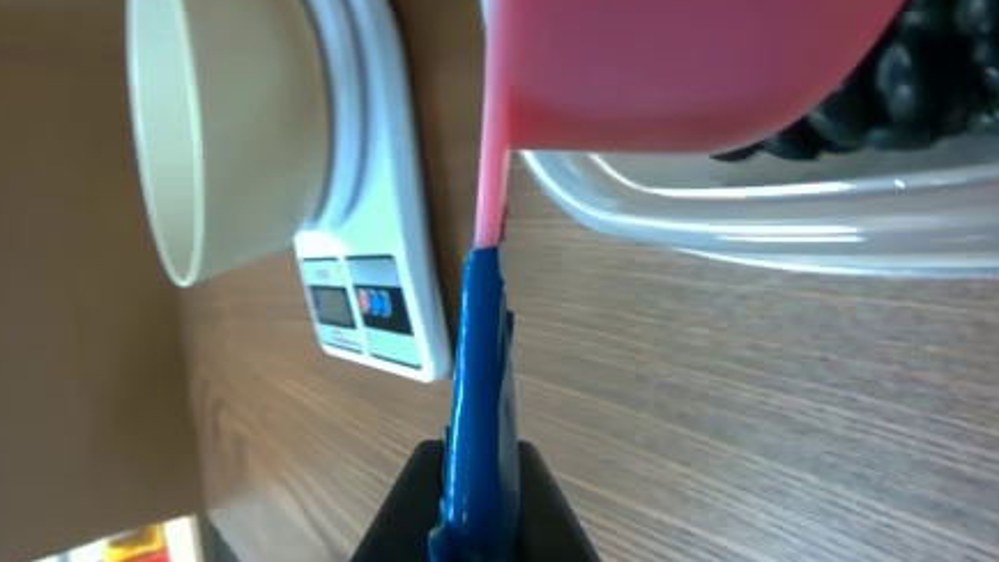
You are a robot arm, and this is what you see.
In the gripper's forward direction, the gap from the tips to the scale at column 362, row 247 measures 10.0 in.
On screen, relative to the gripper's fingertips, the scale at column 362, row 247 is higher.
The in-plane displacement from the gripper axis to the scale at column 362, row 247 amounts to 2.4 in to the left and 4.0 in down.
